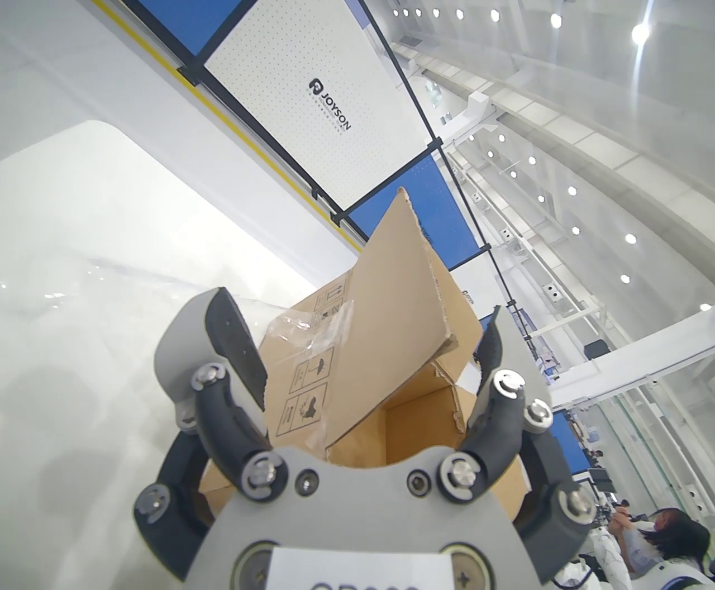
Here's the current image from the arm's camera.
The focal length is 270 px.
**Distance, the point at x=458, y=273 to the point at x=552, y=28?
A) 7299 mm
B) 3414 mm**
A) 7299 mm

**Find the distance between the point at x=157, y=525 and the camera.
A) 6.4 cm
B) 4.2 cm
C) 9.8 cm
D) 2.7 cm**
A) 6.4 cm

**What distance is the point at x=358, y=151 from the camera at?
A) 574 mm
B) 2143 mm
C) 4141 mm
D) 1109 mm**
B) 2143 mm

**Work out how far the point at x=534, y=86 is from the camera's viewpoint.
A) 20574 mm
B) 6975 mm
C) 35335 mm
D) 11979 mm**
B) 6975 mm

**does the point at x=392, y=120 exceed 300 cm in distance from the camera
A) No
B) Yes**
A) No

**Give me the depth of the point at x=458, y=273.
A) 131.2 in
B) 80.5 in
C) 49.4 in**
A) 131.2 in

